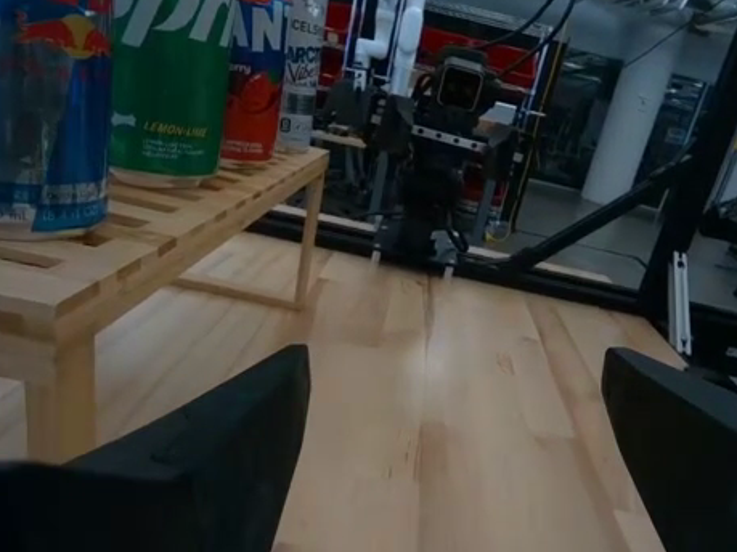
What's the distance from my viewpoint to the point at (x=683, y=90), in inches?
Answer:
174.9 inches
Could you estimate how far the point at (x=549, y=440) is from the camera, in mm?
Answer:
415 millimetres
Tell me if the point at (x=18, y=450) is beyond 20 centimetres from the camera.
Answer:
Yes
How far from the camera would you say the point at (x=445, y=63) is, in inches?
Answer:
23.1 inches
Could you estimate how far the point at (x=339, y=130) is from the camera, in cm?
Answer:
349.5 centimetres
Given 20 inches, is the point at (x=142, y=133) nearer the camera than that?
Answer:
Yes
